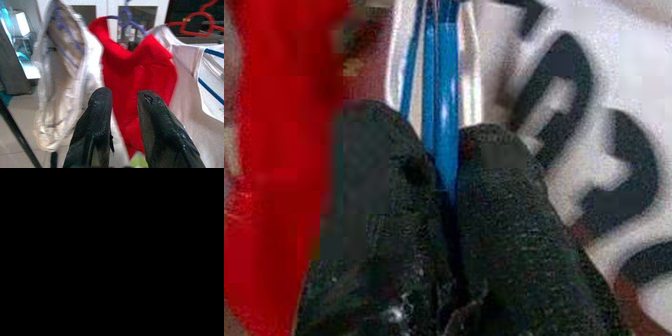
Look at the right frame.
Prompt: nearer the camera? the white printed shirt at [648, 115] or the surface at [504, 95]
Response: The white printed shirt at [648, 115].

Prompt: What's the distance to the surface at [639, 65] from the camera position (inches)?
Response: 12.3 inches.

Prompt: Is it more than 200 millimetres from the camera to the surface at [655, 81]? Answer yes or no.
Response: Yes.

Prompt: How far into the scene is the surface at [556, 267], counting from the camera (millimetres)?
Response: 65 millimetres.

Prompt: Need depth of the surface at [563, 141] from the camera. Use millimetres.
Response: 366 millimetres.

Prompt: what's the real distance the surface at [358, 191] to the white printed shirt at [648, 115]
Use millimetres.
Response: 281 millimetres.

